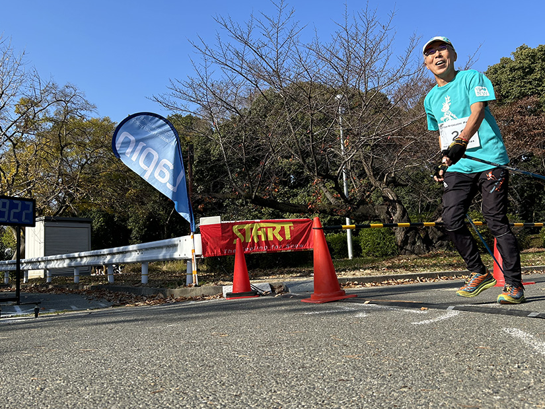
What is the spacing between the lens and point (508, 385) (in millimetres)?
2088

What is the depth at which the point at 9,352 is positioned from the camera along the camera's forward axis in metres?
3.43

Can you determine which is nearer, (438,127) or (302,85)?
(438,127)

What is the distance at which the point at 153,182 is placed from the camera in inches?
397

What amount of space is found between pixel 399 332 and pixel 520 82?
29613mm

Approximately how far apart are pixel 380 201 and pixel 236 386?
68.2 feet

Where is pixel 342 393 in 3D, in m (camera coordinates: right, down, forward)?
(0.29, 0.79, 2.10)

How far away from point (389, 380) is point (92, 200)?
21.6 metres

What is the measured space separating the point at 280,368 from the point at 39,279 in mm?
16423

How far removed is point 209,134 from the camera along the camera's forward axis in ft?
46.7

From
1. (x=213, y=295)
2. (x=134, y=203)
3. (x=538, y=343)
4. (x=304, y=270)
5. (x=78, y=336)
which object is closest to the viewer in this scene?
(x=538, y=343)

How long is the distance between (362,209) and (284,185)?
21.9 ft

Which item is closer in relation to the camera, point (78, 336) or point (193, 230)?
point (78, 336)

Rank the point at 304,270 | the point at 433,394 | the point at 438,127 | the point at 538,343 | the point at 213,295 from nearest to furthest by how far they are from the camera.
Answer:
the point at 433,394
the point at 538,343
the point at 438,127
the point at 213,295
the point at 304,270

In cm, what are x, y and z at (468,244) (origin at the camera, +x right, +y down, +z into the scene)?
(189, 39, 478)

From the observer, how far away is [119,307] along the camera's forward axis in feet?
23.9

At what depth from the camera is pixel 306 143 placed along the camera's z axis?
42.5ft

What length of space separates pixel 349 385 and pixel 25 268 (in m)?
14.9

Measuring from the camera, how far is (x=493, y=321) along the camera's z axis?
3576mm

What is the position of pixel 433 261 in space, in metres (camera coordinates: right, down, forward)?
(4.27, 1.51, 13.22)

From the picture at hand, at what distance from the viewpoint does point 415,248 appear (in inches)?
699

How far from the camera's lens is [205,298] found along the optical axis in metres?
7.87

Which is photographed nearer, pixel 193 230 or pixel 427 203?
pixel 193 230
